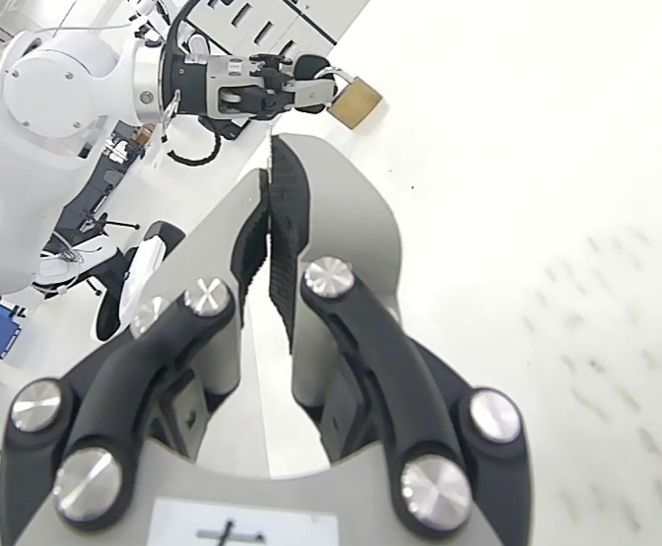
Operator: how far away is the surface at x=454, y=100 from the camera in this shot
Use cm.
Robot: 34.2
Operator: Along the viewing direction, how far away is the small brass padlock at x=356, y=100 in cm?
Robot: 43.5
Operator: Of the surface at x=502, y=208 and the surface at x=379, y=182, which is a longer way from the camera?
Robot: surface at x=379, y=182
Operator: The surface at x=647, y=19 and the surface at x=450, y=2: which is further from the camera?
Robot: surface at x=450, y=2
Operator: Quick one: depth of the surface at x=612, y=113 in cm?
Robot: 23.6
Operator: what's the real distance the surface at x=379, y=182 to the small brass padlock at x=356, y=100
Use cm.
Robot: 11.4
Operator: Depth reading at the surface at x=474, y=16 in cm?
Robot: 37.1
